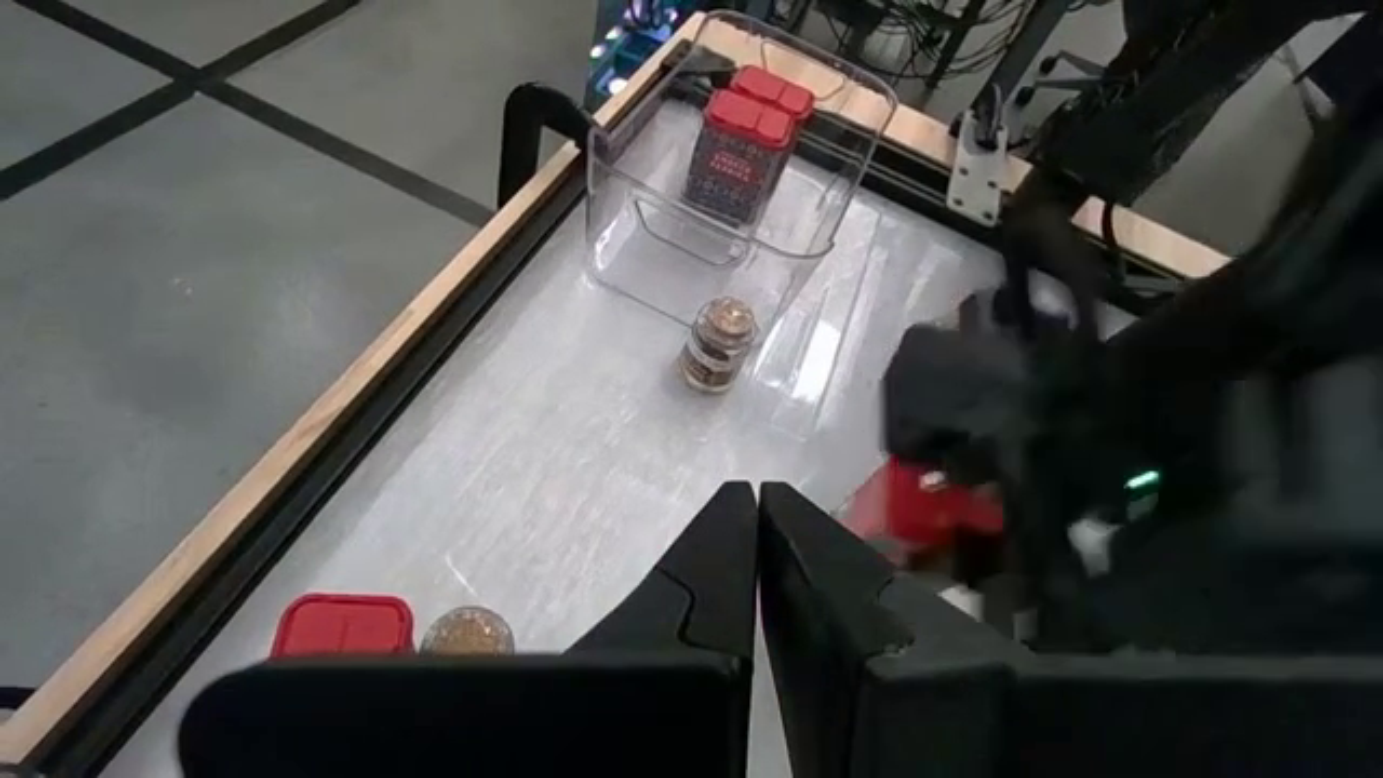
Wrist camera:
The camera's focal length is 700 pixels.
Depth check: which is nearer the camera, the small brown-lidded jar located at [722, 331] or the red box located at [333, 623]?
The red box

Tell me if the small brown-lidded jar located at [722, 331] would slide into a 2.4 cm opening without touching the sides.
No

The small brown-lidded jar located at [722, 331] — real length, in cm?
6.6 cm

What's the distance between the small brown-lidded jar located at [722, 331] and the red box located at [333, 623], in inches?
10.5 in

